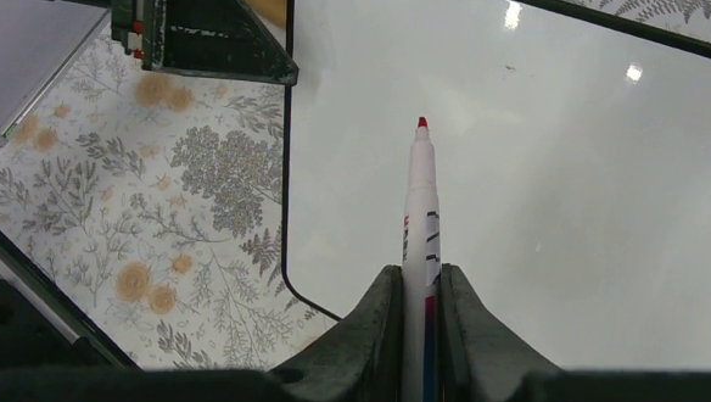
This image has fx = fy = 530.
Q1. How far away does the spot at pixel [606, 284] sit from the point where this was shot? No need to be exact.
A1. 12 inches

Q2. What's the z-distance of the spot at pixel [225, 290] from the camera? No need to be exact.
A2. 21 inches

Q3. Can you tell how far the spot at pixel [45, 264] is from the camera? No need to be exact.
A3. 24 inches

